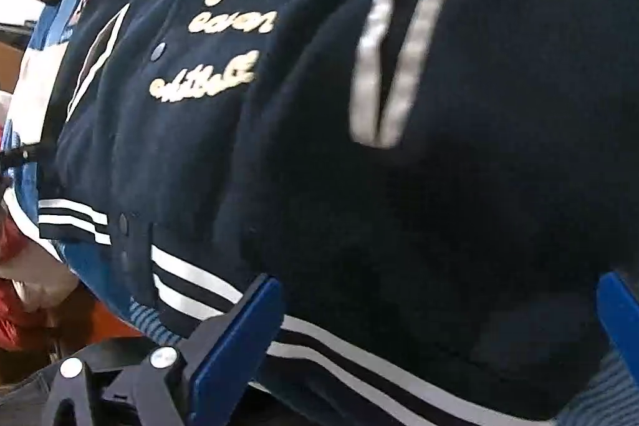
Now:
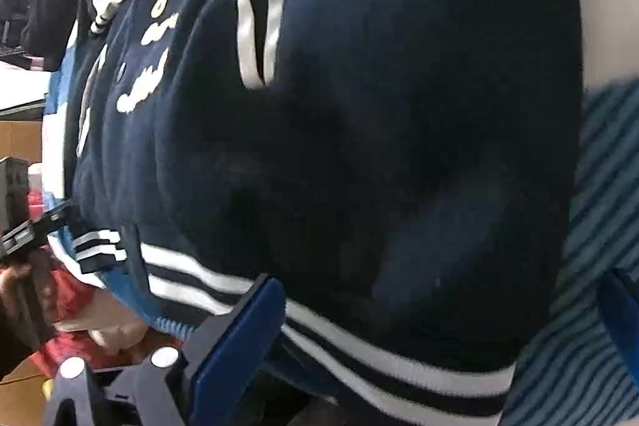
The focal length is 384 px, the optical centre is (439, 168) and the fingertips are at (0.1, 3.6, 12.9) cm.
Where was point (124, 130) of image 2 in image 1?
[156, 117]
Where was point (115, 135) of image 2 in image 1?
[139, 117]
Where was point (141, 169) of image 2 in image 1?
[180, 171]
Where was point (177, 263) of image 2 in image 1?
[203, 281]
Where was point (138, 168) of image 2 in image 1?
[172, 167]
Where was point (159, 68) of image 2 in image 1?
[227, 73]
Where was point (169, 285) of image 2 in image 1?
[187, 299]
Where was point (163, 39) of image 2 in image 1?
[222, 37]
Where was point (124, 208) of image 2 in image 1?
[138, 200]
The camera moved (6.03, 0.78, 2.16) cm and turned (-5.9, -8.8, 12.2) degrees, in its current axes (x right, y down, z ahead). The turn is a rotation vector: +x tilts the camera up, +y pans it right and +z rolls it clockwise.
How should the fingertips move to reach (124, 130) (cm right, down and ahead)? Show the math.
Same point in image 1: (156, 117)
Lens distortion: too large to triangulate
Depth by eye ~ 18.9 cm
Right of the camera ~ -21.0 cm
Down from the camera ~ -2.5 cm
Offset = (right, down, depth) - fingertips = (-21.0, -2.5, 18.9) - (0.1, 3.6, 12.9) = (-21.1, -6.1, 6.0) cm
Between the fingers? no
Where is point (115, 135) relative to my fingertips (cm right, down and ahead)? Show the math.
Same point in image 1: (139, 117)
Lens distortion: too large to triangulate
Depth by eye ~ 19.7 cm
Right of the camera ~ -23.0 cm
Down from the camera ~ -2.3 cm
Offset = (right, down, depth) - fingertips = (-23.0, -2.3, 19.7) - (0.1, 3.6, 12.9) = (-23.1, -5.9, 6.8) cm
Between the fingers? no
